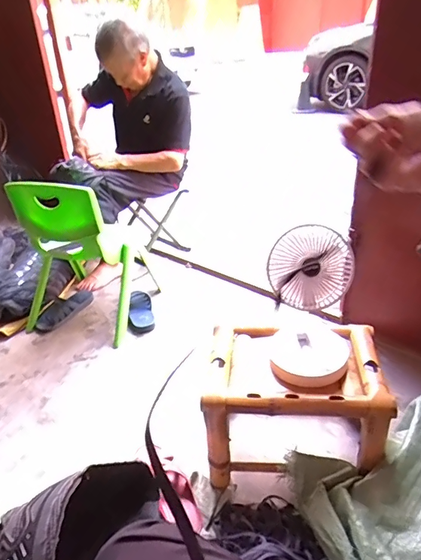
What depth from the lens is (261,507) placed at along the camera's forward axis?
0.843 m

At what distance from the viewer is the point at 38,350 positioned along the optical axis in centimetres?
140.3

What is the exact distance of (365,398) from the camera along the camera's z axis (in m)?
0.796

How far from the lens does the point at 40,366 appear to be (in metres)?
1.342

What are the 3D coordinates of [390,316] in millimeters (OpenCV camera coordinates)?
(627, 128, 1485)

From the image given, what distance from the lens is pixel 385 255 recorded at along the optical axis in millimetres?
1249

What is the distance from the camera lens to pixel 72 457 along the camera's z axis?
3.350 feet

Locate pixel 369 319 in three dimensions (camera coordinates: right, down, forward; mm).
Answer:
(573, 141, 1534)

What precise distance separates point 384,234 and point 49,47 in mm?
1731

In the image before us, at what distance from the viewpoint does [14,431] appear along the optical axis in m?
1.117

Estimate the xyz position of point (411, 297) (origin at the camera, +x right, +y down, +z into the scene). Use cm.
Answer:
(64.8, 5.5, 137.4)

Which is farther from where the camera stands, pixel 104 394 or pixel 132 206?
pixel 132 206

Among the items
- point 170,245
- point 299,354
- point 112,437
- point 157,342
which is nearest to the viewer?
point 299,354

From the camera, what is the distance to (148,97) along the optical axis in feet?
5.318

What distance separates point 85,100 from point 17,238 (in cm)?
72.5

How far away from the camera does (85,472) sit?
0.453 m

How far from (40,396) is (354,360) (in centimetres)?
86.8

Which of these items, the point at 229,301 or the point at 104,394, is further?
the point at 229,301

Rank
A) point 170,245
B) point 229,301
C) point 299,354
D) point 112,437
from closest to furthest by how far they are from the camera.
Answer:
point 299,354 < point 112,437 < point 229,301 < point 170,245

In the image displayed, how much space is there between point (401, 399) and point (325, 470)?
36.9cm

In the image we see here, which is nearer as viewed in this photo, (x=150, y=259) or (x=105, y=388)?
(x=105, y=388)

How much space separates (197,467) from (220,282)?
855 mm

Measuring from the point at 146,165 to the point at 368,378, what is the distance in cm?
120.8
